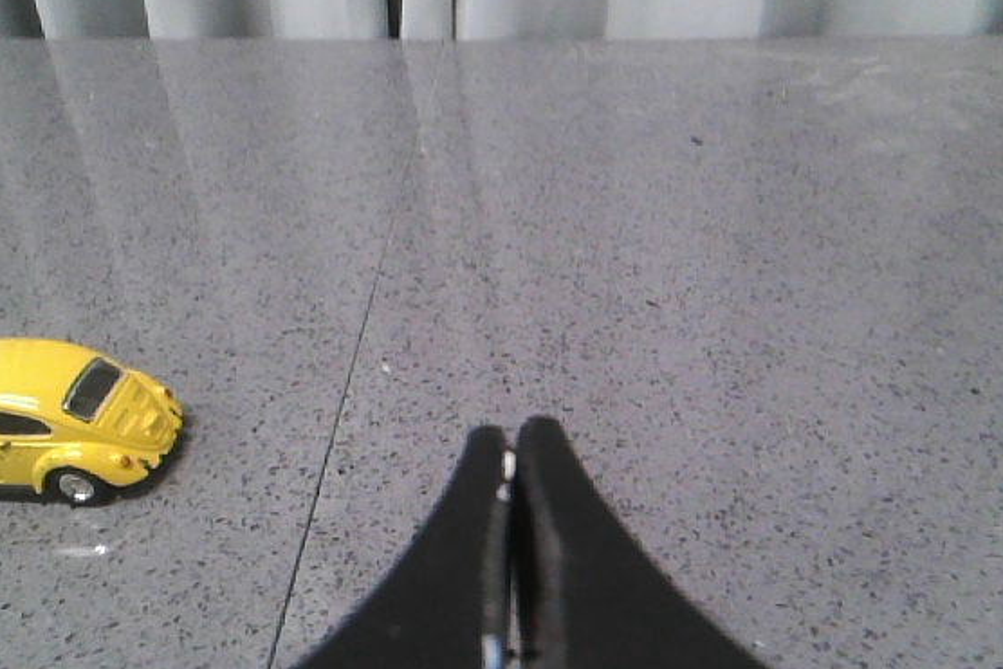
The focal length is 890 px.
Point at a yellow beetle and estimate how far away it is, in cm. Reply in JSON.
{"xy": [44, 415], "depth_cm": 28.3}
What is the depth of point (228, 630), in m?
0.253
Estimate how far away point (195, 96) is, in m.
0.594
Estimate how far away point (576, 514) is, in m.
0.087
